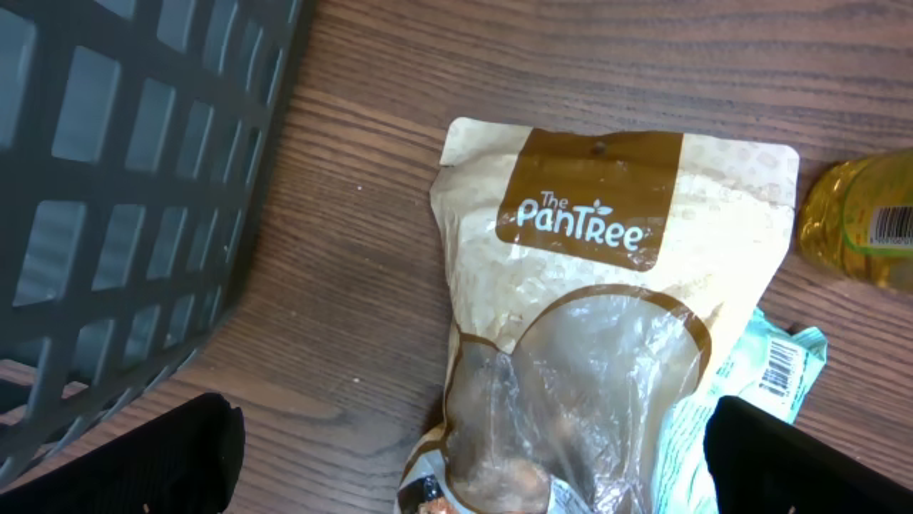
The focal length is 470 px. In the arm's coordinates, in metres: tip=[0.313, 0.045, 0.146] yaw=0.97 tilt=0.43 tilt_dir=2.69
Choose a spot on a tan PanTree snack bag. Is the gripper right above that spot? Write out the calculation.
Tan PanTree snack bag: pixel (599, 316)
Spot straight below the gripper: (472, 327)
Error right in the picture ~ 0.053 m
Error up in the picture ~ 0.007 m
Picture right, in the arm's axes = (cos(yaw), sin(yaw)) = (cos(0.97), sin(0.97)) = (0.565, 0.825)
Picture up, in the arm's axes = (-sin(yaw), cos(yaw)) = (-0.825, 0.565)
Move = error right * picture right + error up * picture up = 0.053 * (0.565, 0.825) + 0.007 * (-0.825, 0.565) = (0.024, 0.048) m
Target = tip + move = (0.313, 0.045) + (0.024, 0.048) = (0.337, 0.093) m
Distance to move = sqrt(0.024**2 + 0.048**2) = 0.054 m
Lined up (within 0.02 m)? 0.054 >= 0.02, so no
